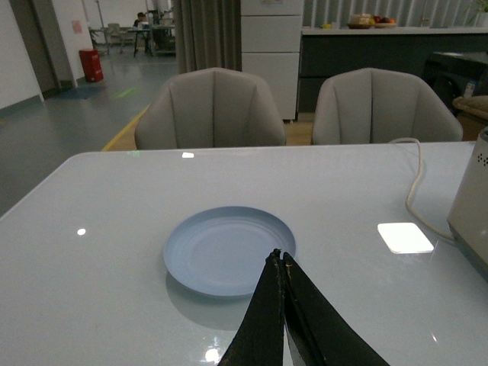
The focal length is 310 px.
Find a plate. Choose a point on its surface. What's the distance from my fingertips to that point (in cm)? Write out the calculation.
Where the fingertips would meet: at (270, 251), depth ≈ 10.2 cm
Plate: at (216, 253), depth ≈ 46.9 cm
Forward = object depth - fingertip depth = 46.9 - 10.2 = 36.7 cm
Right of the fingertips ≈ -5.2 cm
Down from the fingertips ≈ 8.1 cm
Straight-line distance = √(forward² + right² + down²) = √(36.7² + (-5.2)² + 8.1²) = 37.9 cm
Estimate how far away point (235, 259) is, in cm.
45.6
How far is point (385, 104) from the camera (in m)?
0.990
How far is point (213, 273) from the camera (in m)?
0.433
